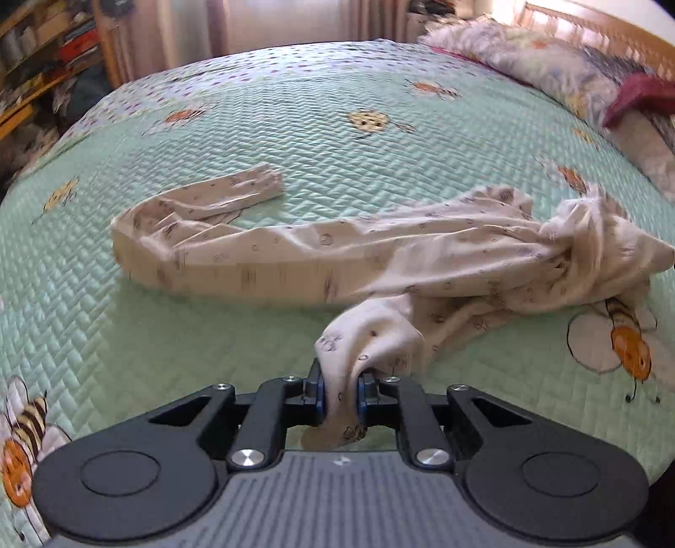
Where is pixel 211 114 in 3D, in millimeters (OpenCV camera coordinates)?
(-266, -364, 533)

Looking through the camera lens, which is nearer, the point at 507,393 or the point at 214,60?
the point at 507,393

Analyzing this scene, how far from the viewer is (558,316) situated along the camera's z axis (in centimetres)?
23.2

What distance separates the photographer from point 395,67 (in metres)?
0.778

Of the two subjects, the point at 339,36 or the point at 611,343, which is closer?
the point at 611,343

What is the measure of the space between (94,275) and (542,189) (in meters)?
0.576

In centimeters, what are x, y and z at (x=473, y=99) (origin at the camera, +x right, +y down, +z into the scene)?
(31.3, -45.9, 60.1)

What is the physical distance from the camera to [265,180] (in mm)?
328

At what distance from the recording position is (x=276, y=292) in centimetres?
21.6

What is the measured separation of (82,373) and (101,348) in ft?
0.098

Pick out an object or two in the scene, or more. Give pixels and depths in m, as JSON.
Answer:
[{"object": "beige printed garment", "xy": [379, 261], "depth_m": 0.212}, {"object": "green quilted bedspread", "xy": [295, 139], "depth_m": 0.425}]

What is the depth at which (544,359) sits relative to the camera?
21.0 centimetres

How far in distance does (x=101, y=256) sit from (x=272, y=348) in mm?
248

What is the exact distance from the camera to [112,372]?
20.2 centimetres

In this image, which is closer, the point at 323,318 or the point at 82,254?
the point at 323,318

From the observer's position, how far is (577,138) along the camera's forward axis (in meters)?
0.523

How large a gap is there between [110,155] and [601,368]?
2.665ft

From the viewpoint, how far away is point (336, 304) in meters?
0.215
